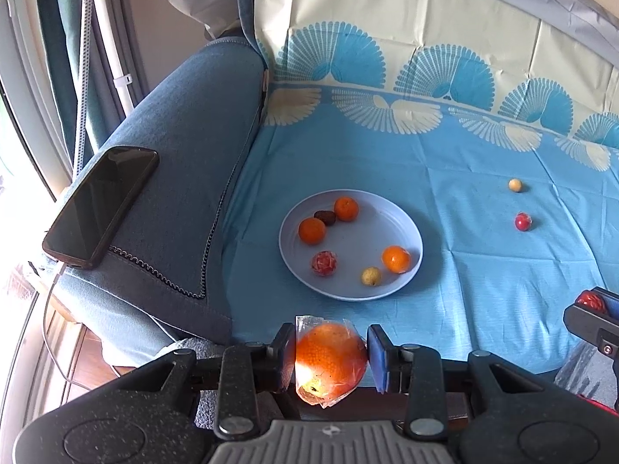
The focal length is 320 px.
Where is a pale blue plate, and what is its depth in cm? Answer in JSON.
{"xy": [358, 242], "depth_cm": 46.7}
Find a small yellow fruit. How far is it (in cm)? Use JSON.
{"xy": [370, 277], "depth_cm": 40.9}
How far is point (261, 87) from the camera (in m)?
0.650
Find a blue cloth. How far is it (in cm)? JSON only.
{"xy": [491, 287], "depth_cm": 43.3}
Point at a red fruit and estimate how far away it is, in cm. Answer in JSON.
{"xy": [588, 299], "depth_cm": 14.0}
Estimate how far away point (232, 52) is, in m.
0.588
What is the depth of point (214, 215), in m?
0.424
